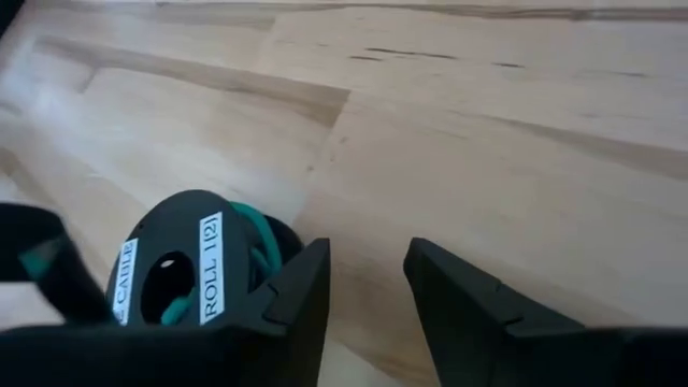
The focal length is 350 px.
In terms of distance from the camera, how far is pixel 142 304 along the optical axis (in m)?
0.103

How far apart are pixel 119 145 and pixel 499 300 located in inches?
9.33

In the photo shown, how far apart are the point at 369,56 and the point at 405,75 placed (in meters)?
0.022

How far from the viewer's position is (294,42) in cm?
17.1

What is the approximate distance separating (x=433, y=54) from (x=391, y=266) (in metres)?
0.081

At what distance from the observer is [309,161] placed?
142 millimetres

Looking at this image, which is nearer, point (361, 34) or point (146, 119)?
point (361, 34)

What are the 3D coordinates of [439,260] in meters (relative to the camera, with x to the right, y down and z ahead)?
(0.024, 0.017, 0.084)

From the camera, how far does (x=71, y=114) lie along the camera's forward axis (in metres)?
0.271

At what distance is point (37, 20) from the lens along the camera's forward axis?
15.72 inches

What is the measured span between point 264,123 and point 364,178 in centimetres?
6.3

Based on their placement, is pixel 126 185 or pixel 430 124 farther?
pixel 126 185

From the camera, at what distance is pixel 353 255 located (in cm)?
11.9

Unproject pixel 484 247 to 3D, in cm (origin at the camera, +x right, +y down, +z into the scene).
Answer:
(4.1, 1.7, 10.0)

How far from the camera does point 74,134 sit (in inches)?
10.06

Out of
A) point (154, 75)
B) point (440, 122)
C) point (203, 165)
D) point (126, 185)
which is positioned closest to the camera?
point (440, 122)

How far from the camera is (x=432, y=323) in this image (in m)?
0.088

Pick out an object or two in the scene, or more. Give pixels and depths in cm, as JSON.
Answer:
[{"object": "small black spool", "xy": [177, 270], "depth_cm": 10.8}]
